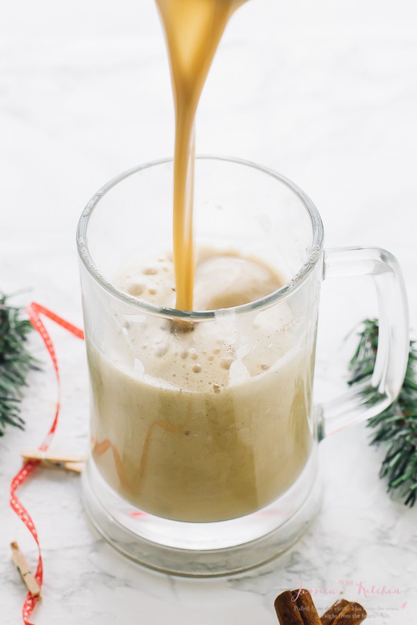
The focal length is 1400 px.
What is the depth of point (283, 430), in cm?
50.1
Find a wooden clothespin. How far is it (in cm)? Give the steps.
Location: (55, 460)
Opposite edges: (21, 454), (83, 464)
Apparent size = √((83 - 21)² + (464 - 454)²) = 63 px
True size ≈ 2.5 cm
Depth = focal length · true size / apparent size = 1400 · 2.5 / 63 = 55.6 cm
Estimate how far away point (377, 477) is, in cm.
55.2
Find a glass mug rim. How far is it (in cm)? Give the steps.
Location: (203, 313)
Opposite edges: (78, 248), (322, 244)
Apparent size = √((322 - 78)² + (248 - 244)²) = 244 px
True size ≈ 8.2 cm
Depth = focal length · true size / apparent size = 1400 · 8.2 / 244 = 47.0 cm
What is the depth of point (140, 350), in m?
0.480
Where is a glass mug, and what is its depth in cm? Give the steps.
Location: (251, 407)
Opposite edges: (199, 573), (237, 160)
Apparent size = √((237 - 199)² + (573 - 160)²) = 415 px
True size ≈ 14.9 cm
Depth = focal length · true size / apparent size = 1400 · 14.9 / 415 = 50.3 cm
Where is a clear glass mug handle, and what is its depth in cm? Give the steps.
Location: (388, 336)
Opposite edges: (365, 419), (378, 248)
Apparent size = √((378 - 365)² + (419 - 248)²) = 171 px
True size ≈ 6.3 cm
Depth = focal length · true size / apparent size = 1400 · 6.3 / 171 = 51.6 cm
